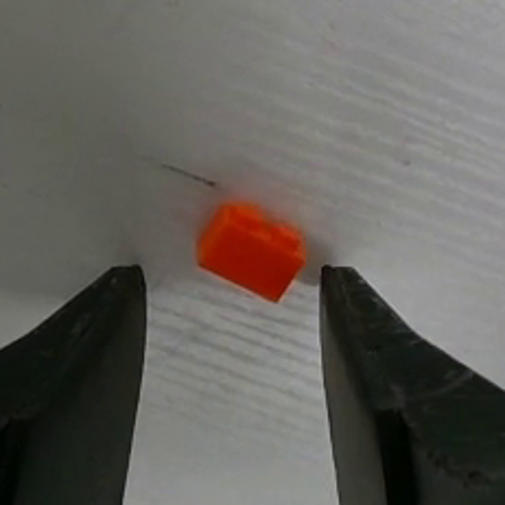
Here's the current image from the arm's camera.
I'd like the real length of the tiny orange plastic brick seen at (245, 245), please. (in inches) I'd say 0.7in.
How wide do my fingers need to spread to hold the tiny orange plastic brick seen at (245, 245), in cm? That'd be about 1.2cm.
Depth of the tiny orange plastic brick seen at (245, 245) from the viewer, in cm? It's 14.4cm away.
